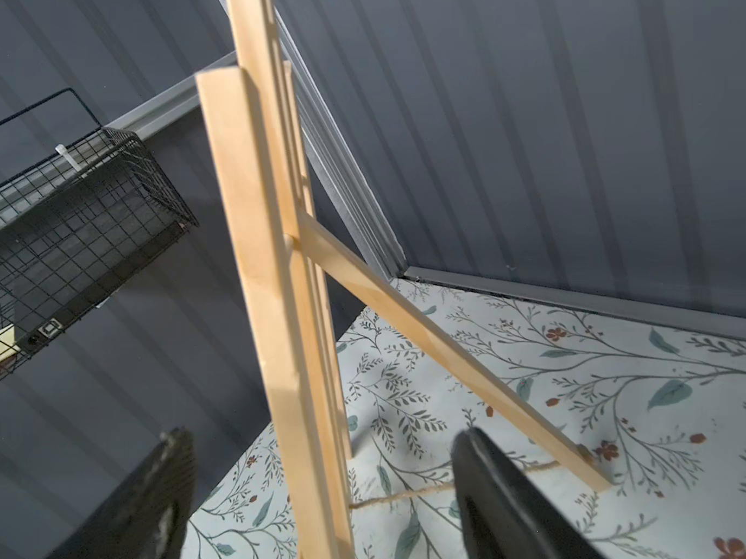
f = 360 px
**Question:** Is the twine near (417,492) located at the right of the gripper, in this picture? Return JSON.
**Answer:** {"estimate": true}

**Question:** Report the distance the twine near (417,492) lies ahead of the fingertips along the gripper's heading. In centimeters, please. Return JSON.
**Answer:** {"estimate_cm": 12.3}

